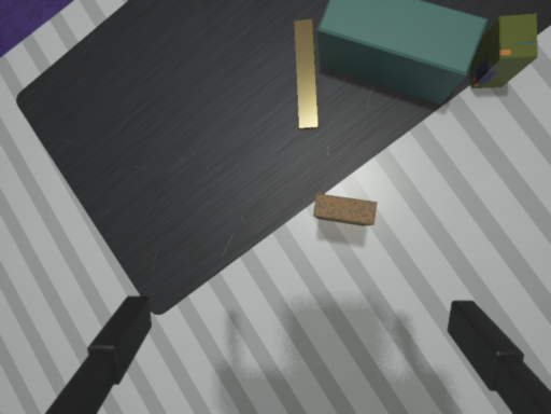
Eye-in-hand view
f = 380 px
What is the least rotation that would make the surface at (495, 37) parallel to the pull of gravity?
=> Approx. 2°.
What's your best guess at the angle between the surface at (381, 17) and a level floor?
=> Approx. 0°.
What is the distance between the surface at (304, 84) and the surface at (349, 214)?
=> Approx. 0.129 m.
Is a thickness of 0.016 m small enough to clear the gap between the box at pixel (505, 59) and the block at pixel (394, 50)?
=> No.
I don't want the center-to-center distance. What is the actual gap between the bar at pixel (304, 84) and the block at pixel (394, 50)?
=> Approx. 0.004 m.
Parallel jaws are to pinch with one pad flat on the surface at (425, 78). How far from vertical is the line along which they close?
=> Approx. 90°.
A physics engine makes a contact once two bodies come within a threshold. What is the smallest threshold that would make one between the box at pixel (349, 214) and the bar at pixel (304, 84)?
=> Approx. 0.058 m.
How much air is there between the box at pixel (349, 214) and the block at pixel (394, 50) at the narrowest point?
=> Approx. 0.092 m.
